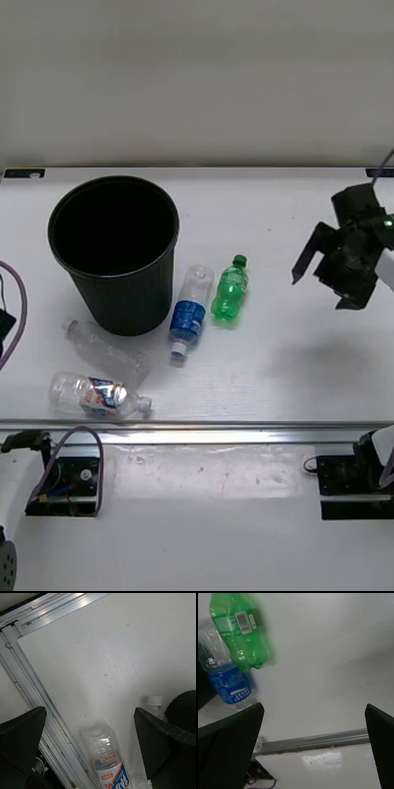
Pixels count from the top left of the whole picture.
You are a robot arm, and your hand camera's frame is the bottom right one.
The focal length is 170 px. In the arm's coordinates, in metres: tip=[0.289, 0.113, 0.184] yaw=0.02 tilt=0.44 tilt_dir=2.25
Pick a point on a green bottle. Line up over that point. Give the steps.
Green bottle: at (240, 631)
Where the gripper would land: (345, 647)
Error right in the image ≈ -0.160 m
Error up in the image ≈ 0.026 m
Image right, in the arm's axes = (cos(yaw), sin(yaw)) = (cos(0.02), sin(0.02)) = (1.000, 0.020)
Image up, in the arm's axes = (-sin(yaw), cos(yaw)) = (-0.020, 1.000)
Move = error right · image right + error up · image up = -0.160 · (1.000, 0.020) + 0.026 · (-0.020, 1.000) = (-0.161, 0.023) m
Goal = tip + move = (0.289, 0.113) + (-0.161, 0.023) = (0.128, 0.136) m
Length of the move = √((-0.161)² + 0.023²) = 0.163 m
Lined up before moving (within 0.02 m)? 0.163 ≥ 0.02, so no
